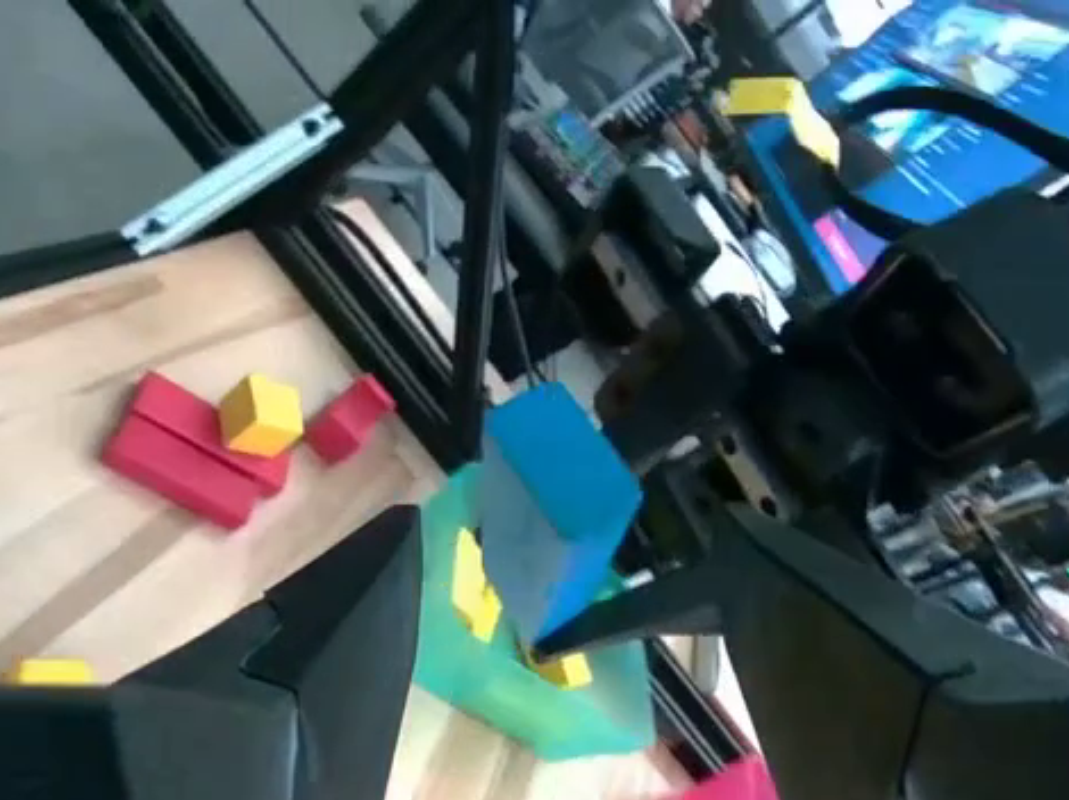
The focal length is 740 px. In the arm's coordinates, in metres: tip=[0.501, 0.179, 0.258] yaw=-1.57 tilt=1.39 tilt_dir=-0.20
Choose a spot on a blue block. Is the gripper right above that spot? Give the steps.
Blue block: pixel (556, 505)
Spot straight below the gripper: below the image
Error right in the image ≈ 0.005 m
Error up in the image ≈ 0.015 m
Image right, in the arm's axes = (cos(yaw), sin(yaw)) = (cos(-1.57), sin(-1.57)) = (0.001, -1.000)
Image up, in the arm's axes = (-sin(yaw), cos(yaw)) = (1.000, 0.001)
Move = error right × image right + error up × image up = 0.005 × (0.001, -1.000) + 0.015 × (1.000, 0.001) = (0.015, -0.005) m
Goal = tip + move = (0.501, 0.179) + (0.015, -0.005) = (0.516, 0.174) m
Distance to move = √(0.015² + (-0.005)²) = 0.016 m
Lined up (within 0.02 m)? 0.016 < 0.02, so yes
